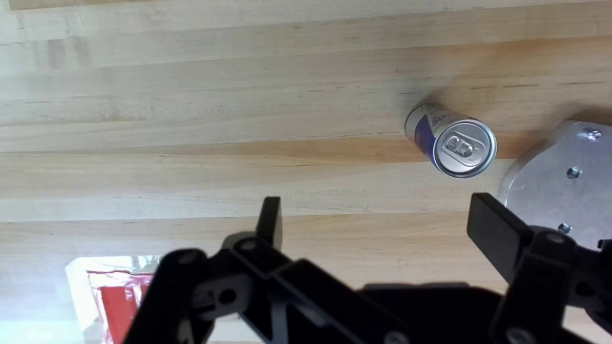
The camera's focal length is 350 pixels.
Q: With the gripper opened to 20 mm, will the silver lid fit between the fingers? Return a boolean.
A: False
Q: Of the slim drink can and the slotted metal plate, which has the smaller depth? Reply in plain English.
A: The nearer to the camera, of the slim drink can and the slotted metal plate, is the slim drink can.
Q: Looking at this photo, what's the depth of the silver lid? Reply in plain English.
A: Seen from the camera, the silver lid lies at a depth of 293 mm.
